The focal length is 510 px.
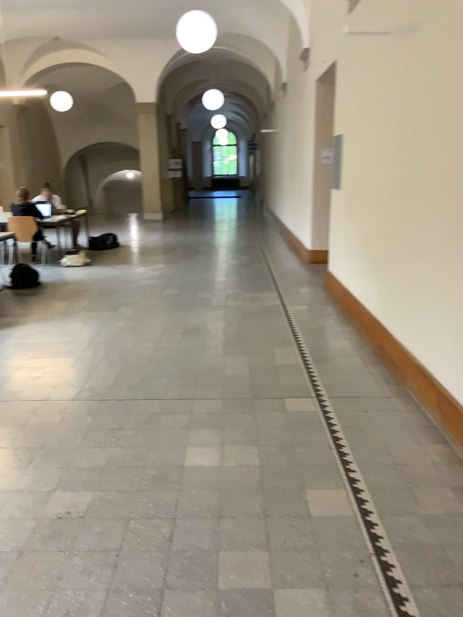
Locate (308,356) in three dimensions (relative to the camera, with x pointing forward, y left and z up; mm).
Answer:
(4176, -635, -447)

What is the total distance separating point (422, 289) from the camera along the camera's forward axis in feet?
10.6

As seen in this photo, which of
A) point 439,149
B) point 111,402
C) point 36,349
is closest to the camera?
point 439,149

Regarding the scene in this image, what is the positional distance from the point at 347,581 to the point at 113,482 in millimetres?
1189

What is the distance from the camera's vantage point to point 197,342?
4.49 metres

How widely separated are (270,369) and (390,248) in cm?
128

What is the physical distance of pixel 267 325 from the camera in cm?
493

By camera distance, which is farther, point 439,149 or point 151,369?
point 151,369

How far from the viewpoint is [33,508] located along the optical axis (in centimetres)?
234

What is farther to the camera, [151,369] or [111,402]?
[151,369]

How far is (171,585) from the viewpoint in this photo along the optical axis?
6.26ft

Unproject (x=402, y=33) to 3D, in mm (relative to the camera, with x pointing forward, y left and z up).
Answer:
(3521, -1180, 1837)

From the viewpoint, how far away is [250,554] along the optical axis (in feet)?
6.72

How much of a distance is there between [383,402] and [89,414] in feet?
6.20

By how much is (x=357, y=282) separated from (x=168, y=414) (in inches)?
97.1

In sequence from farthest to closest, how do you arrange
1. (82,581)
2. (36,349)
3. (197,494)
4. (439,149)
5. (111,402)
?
(36,349) → (111,402) → (439,149) → (197,494) → (82,581)

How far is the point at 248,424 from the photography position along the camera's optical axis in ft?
10.2

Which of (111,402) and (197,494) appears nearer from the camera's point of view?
(197,494)

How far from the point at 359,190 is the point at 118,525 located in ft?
11.8

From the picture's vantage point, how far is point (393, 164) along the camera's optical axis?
3713 millimetres

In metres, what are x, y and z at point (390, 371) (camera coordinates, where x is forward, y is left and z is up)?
(3.80, -1.18, -0.51)

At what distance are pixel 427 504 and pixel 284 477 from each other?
2.18 feet

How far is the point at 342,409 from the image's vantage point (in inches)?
128
